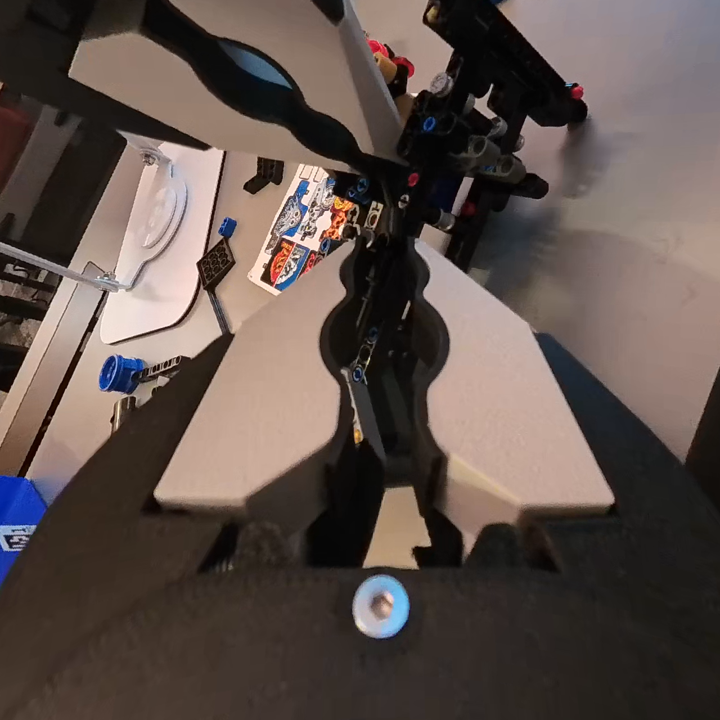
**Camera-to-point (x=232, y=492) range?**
~69 millimetres

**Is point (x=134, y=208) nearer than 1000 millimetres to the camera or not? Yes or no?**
yes

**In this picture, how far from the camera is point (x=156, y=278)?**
~404 millimetres

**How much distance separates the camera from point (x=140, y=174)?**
~518 millimetres

